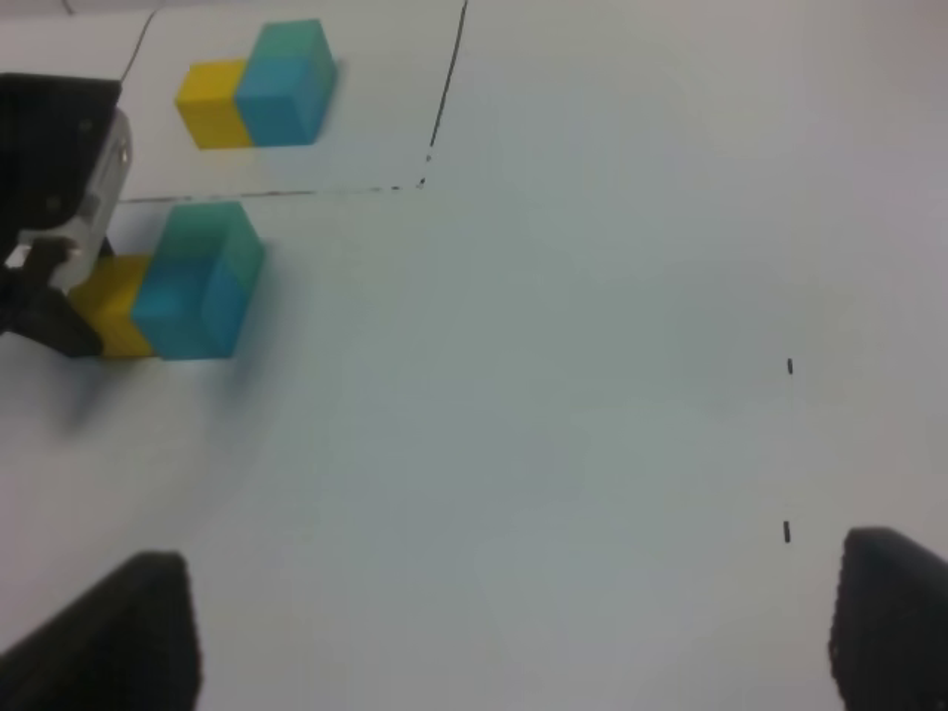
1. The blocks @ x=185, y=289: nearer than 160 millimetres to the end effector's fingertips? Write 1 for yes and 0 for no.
0
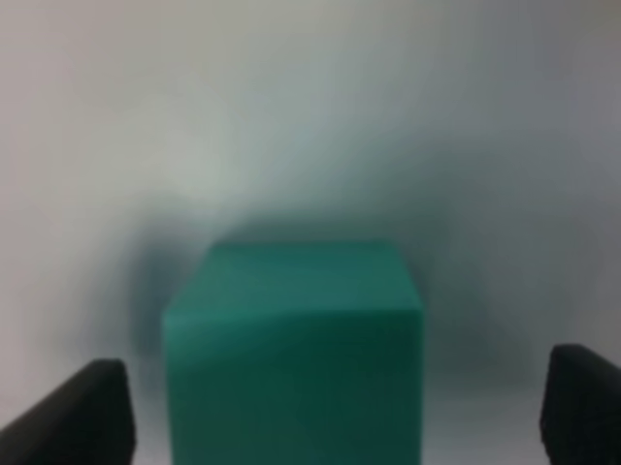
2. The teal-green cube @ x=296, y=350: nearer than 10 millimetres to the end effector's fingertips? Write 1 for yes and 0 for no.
0
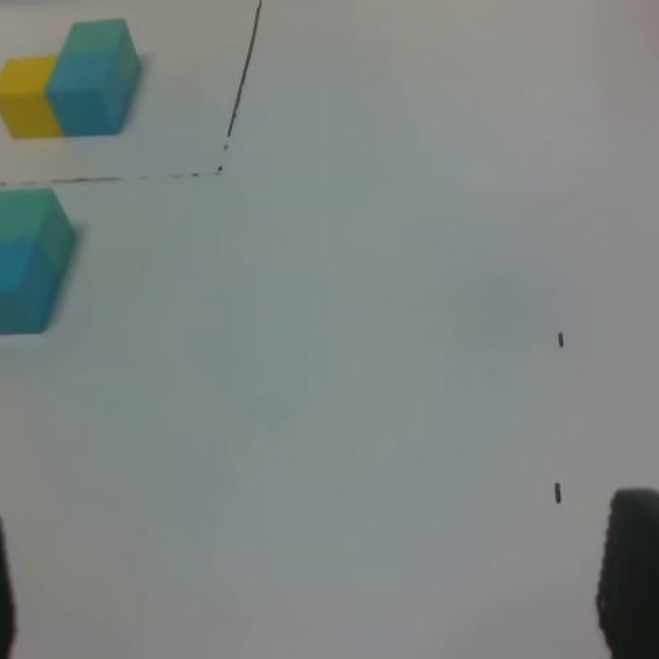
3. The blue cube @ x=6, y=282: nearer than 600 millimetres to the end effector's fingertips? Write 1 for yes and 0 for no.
1
